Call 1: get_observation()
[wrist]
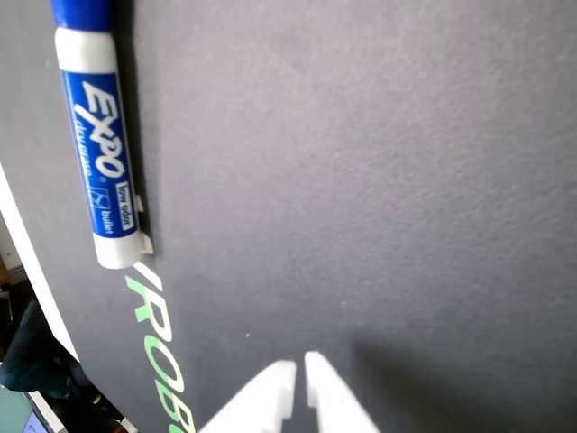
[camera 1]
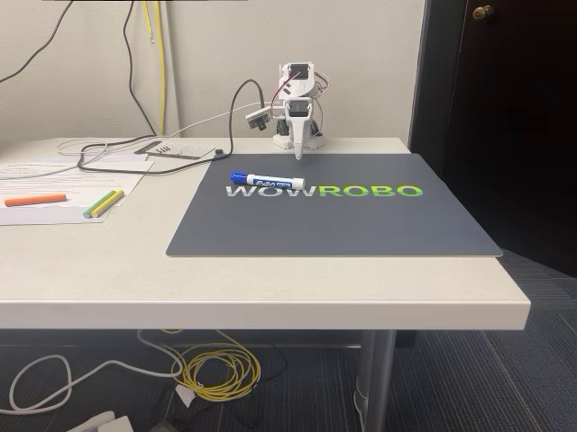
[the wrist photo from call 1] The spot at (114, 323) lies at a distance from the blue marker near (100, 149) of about 0.159 meters.
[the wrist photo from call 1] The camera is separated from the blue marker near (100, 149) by 0.110 meters.
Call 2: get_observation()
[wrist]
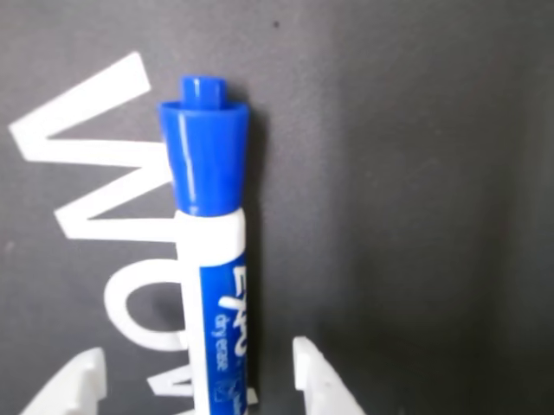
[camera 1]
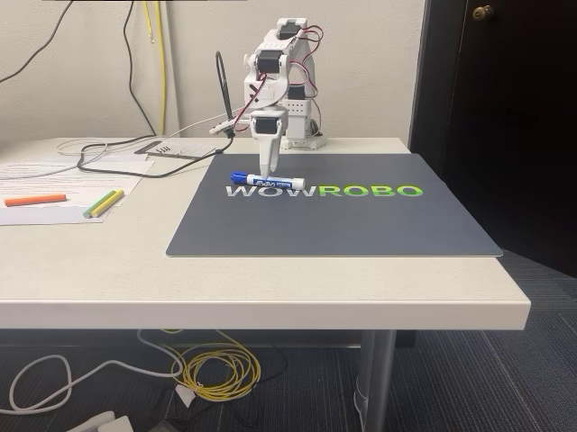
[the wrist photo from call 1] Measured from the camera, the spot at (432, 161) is 0.062 meters away.
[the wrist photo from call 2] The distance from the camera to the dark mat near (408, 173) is 0.080 meters.
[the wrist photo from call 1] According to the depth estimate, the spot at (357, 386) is 0.097 meters from the camera.
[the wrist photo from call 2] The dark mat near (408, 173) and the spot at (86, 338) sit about 0.117 meters from each other.
